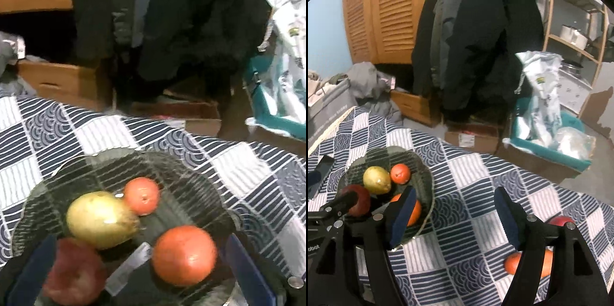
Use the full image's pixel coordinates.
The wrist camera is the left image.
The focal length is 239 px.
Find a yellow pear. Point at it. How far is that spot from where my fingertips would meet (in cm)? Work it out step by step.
Where the fingertips would meet: at (139, 229), depth ≈ 13.1 cm
Yellow pear: at (99, 226), depth ≈ 23.7 cm
Ahead = object depth - fingertip depth = 23.7 - 13.1 = 10.6 cm
Right of the fingertips ≈ -4.1 cm
Down from the fingertips ≈ 2.6 cm
Straight-line distance = √(ahead² + right² + down²) = √(10.6² + (-4.1)² + 2.6²) = 11.7 cm
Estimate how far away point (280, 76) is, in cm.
48.4
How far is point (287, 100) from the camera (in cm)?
50.2
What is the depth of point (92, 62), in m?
0.725
